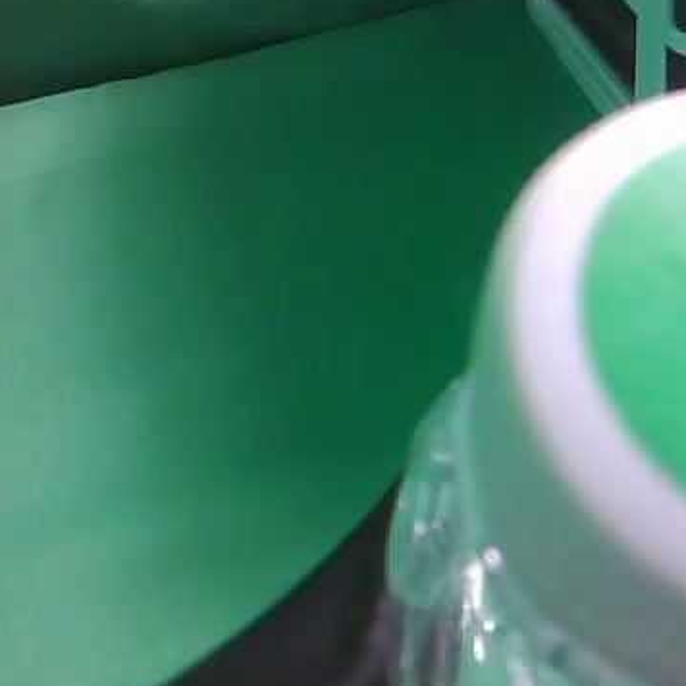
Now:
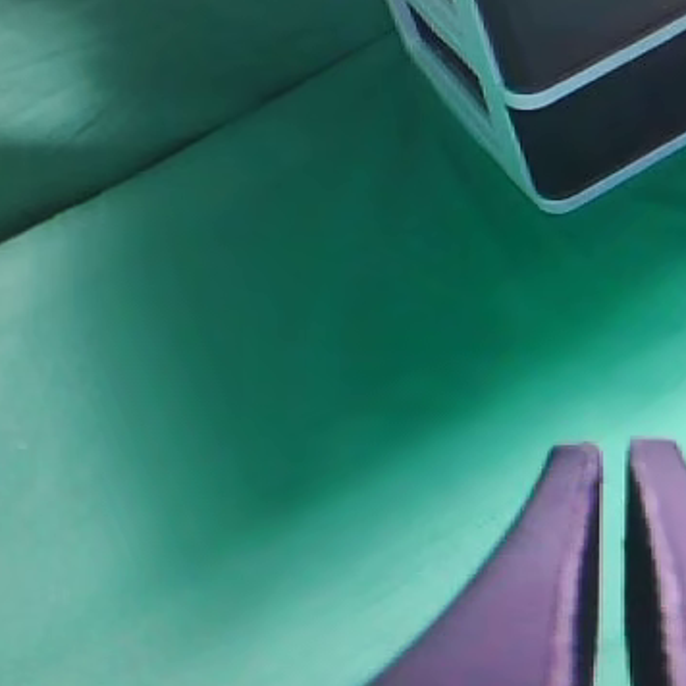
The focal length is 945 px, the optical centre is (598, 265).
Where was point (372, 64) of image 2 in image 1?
[489, 8]
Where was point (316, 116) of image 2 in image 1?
[417, 47]
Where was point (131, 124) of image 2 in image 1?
[214, 2]
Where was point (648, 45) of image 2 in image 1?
out of view
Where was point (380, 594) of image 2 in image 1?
hidden
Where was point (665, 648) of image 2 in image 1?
on the gripper
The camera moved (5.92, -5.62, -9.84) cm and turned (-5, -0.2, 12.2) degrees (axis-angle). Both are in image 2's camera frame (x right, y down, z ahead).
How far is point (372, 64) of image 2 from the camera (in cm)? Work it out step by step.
In image 1: (489, 8)
Lens distortion: small
Corrected for the turn = (489, 8) rotated by (5, 0.2, -12.2) degrees = (427, -53)
Parallax in y = -53 - 64 = -117 px
Pixels from centre = -53 - 265 = -318 px
Depth = (focal length × move down - pixels from centre × move ahead) / parallax = (945 × (-5.62) - (-318) × (-9.84)) / (-117) = (-5310.9 - 3129.12) / (-117) = -8440.02 / (-117) = 72.1 cm
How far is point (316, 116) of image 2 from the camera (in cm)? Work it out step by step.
In image 1: (417, 47)
Lens distortion: small
Corrected for the turn = (417, 47) rotated by (5, 0.2, -12.2) degrees = (365, 3)
Parallax in y = 3 - 116 = -113 px
Pixels from centre = 3 - 265 = -262 px
Depth = (focal length × move down - pixels from centre × move ahead) / parallax = (945 × (-5.62) - (-262) × (-9.84)) / (-113) = (-5310.9 - 2578.08) / (-113) = -7888.98 / (-113) = 69.8 cm
